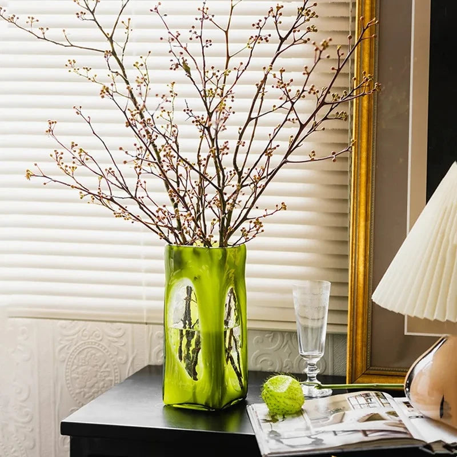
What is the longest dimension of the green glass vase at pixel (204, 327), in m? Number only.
0.254
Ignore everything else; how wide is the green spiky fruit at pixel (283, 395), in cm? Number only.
6.5
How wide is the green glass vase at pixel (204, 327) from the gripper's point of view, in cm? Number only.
12.8
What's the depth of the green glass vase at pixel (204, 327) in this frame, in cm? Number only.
154.5
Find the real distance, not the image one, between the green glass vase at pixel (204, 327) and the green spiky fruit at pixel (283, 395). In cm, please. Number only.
16.2
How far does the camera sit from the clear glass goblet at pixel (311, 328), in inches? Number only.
63.0
